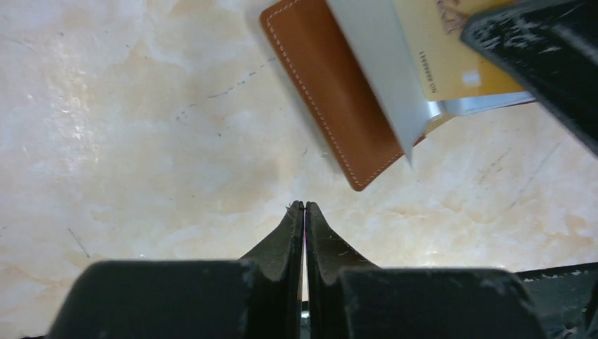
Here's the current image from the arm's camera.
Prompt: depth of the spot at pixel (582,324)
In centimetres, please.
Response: 29.1 cm

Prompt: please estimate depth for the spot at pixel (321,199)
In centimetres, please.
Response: 18.8 cm

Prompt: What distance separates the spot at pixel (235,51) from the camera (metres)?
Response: 0.149 m

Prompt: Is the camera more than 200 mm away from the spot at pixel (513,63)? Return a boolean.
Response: false

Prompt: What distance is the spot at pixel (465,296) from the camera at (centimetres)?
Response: 3.1 cm

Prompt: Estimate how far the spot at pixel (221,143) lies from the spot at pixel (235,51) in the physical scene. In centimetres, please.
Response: 4.7 cm

